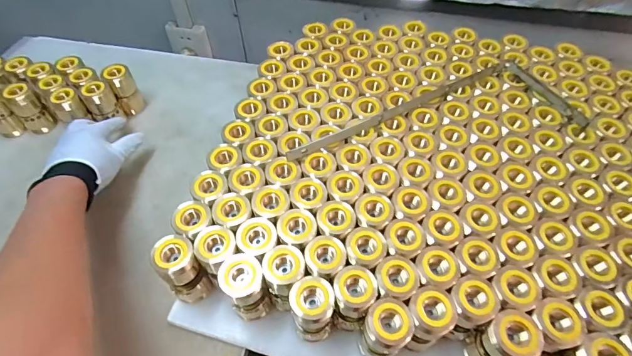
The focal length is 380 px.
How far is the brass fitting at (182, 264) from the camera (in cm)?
40.1
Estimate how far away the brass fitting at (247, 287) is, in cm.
38.9
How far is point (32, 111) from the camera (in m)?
0.561
